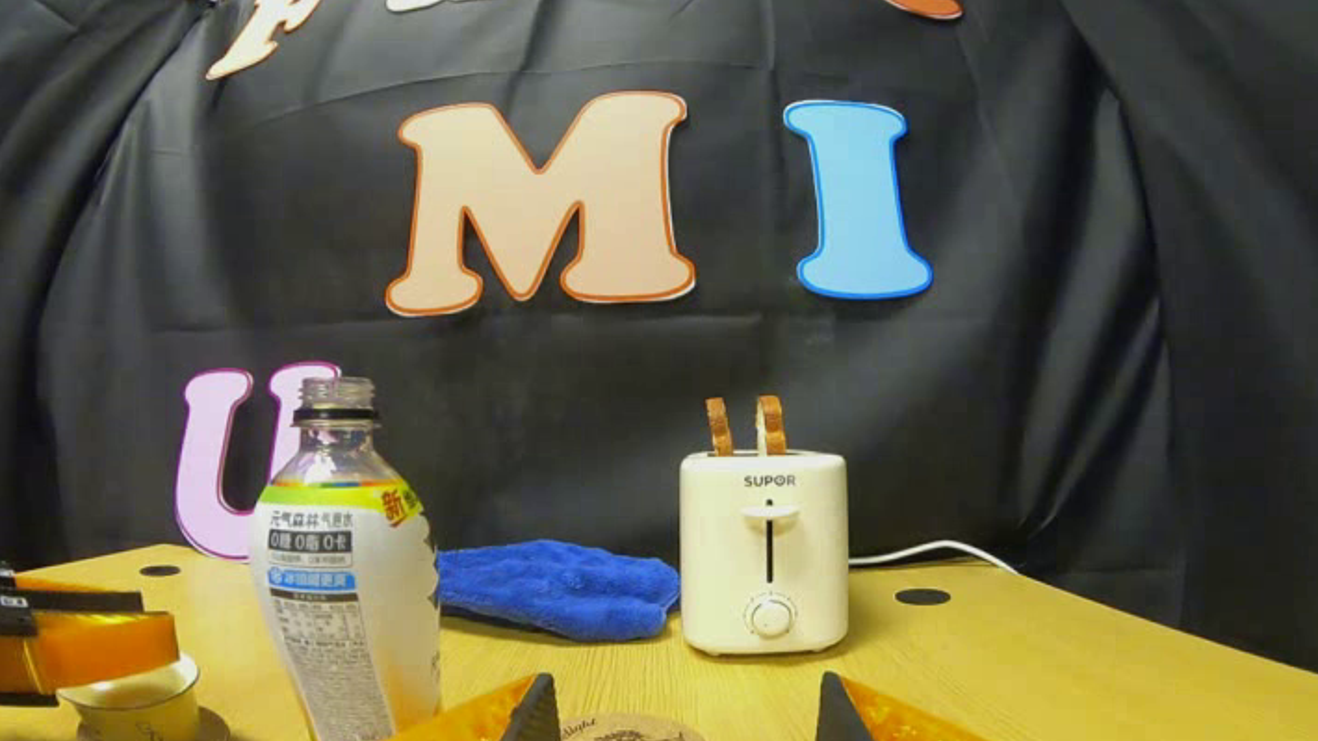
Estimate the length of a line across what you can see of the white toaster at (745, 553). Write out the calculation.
True size ≈ 14.6 cm
Opposite edges: (680, 553), (847, 553)
Apparent size = 847 − 680 = 167 px
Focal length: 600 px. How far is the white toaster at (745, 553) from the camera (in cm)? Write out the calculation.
Depth = focal length × true size ÷ apparent size = 600 × 14.6 ÷ 167 = 52.5 cm
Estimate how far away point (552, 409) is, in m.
0.81
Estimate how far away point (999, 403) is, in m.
0.79
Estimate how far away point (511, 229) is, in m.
0.80
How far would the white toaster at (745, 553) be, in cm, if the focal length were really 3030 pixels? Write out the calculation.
Depth = focal length × true size ÷ apparent size = 3030 × 14.6 ÷ 167 = 264.9 cm
